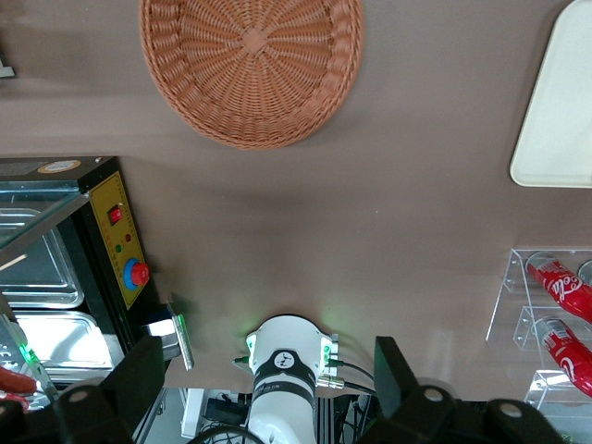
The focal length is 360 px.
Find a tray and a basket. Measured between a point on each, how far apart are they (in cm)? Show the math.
Tray: at (559, 120), depth ~ 54.6 cm
Basket: at (251, 69), depth ~ 52.9 cm
Difference across the image ~ 47.4 cm
Depth difference = 54.6 - 52.9 = 1.7 cm
Total distance = sqrt(difference across the image**2 + depth difference**2) = sqrt(47.4**2 + 1.7**2) = 47.4 cm
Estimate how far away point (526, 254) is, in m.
0.662
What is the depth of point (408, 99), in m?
0.546
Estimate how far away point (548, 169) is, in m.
0.582
